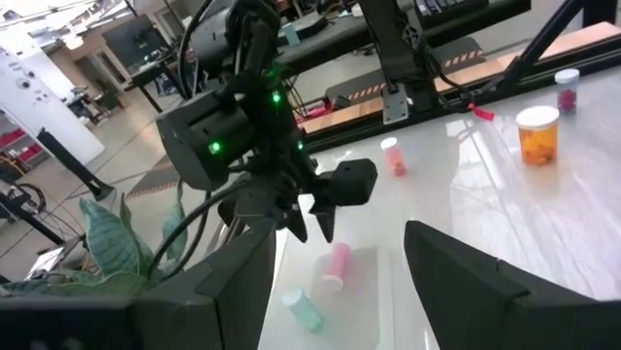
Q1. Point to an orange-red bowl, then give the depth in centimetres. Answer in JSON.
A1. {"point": null, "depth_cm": null}

